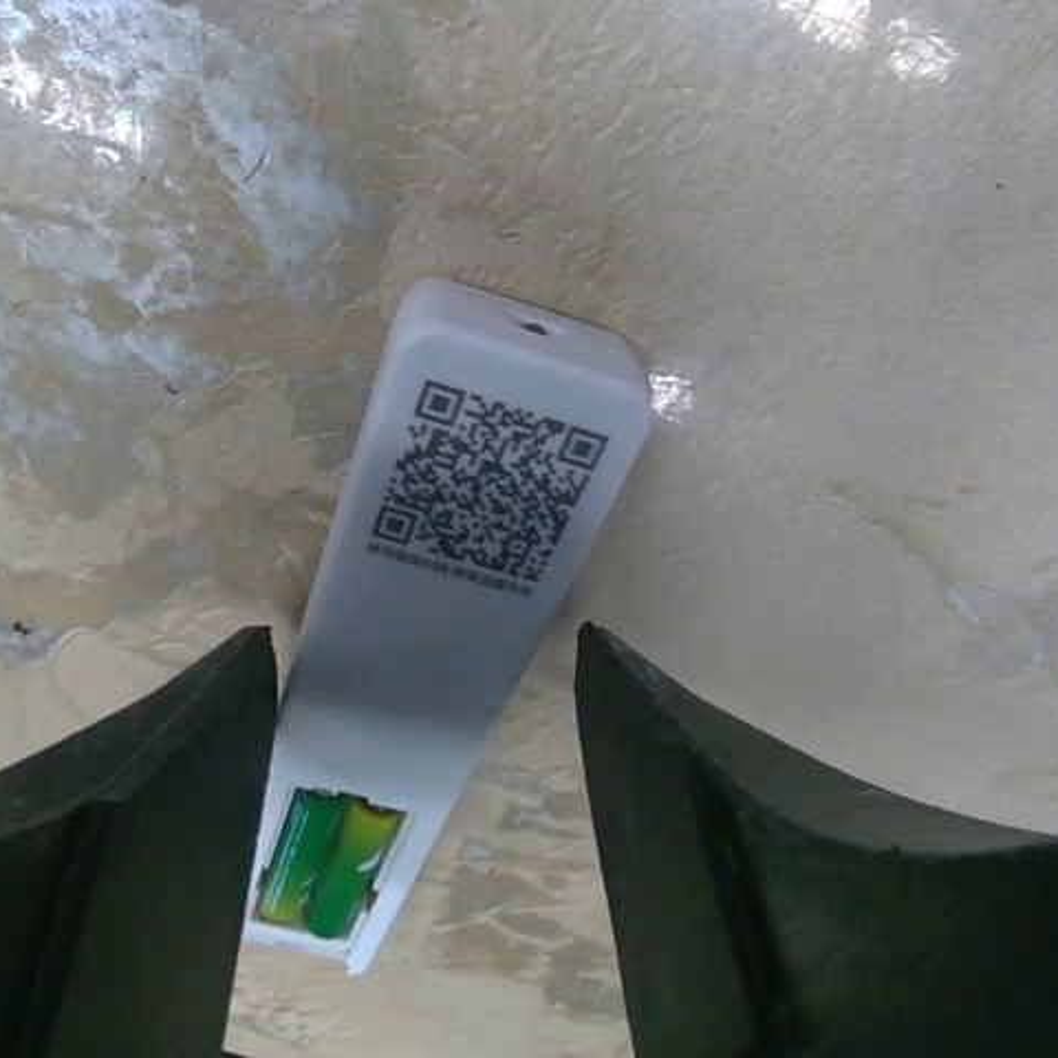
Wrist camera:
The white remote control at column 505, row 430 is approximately three centimetres in width.
